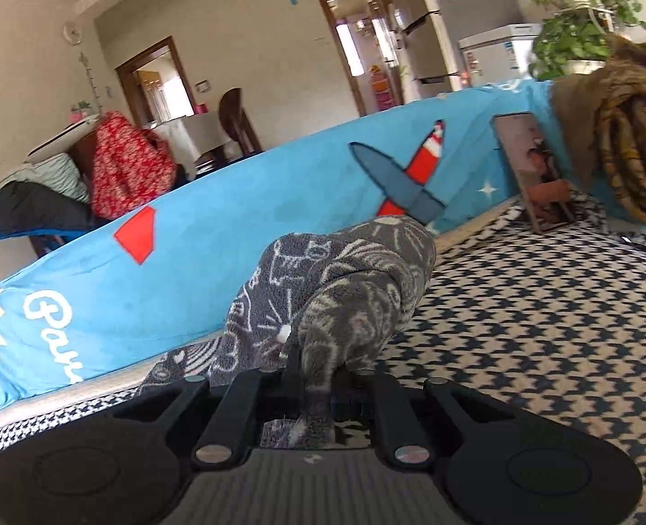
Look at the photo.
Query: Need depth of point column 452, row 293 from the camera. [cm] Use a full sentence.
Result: The estimated depth of point column 452, row 293 from the camera is 30.5 cm.
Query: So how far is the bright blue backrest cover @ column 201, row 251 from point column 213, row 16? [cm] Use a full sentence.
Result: The distance from the bright blue backrest cover @ column 201, row 251 to point column 213, row 16 is 393.2 cm.
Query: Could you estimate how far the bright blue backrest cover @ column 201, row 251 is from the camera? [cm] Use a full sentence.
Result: The z-distance from the camera to the bright blue backrest cover @ column 201, row 251 is 35.3 cm.
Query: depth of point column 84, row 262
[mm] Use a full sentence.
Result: The range from the camera to point column 84, row 262 is 334 mm.
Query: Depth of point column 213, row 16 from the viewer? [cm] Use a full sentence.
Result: The distance from the camera to point column 213, row 16 is 292.3 cm.
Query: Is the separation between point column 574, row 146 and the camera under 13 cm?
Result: No
